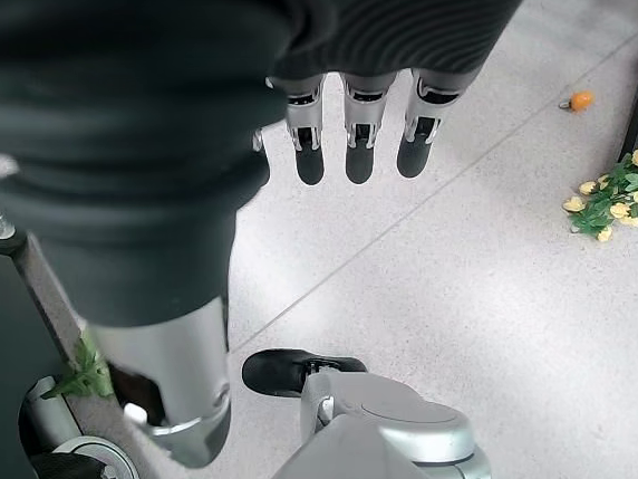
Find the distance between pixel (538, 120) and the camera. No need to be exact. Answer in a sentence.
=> It's roughly 64 centimetres from the lens.
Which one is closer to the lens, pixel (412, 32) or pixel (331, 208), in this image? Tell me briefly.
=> Pixel (412, 32), it seems.
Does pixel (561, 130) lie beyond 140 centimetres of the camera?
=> No.
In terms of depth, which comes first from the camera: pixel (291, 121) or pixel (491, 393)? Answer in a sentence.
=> Pretty sure it's pixel (291, 121).
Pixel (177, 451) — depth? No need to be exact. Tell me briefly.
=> Close to 9 centimetres.
